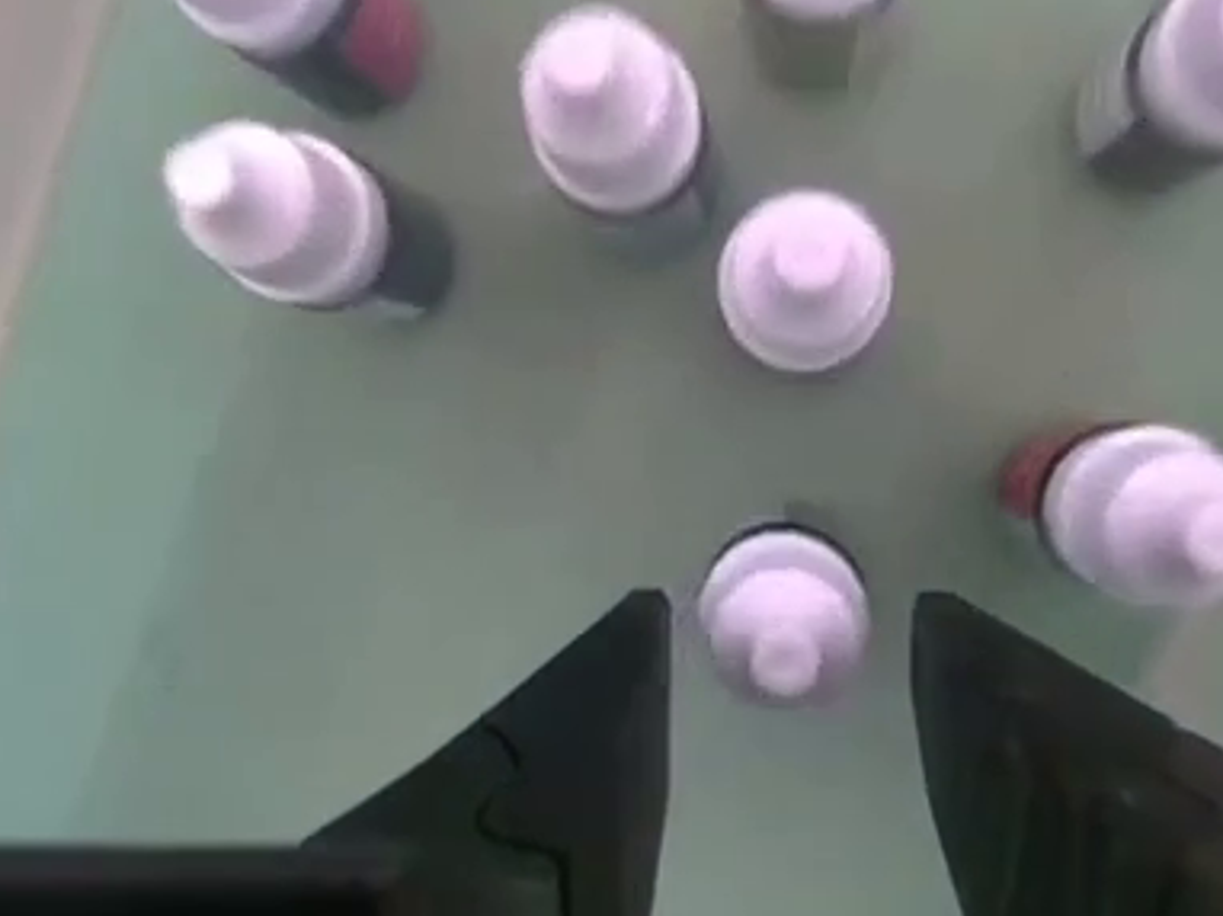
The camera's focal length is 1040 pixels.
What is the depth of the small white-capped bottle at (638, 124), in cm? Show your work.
Physical size ≈ 1.7 cm
Edges: (536, 154), (702, 107)
Size in the image = √((702 − 536)² + (154 − 107)²) = 173 px
Depth = focal length × physical size / size in the image = 1040 × 1.7 / 173 = 10.2 cm
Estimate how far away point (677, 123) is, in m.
0.103
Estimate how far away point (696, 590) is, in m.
0.142
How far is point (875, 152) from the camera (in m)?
0.136
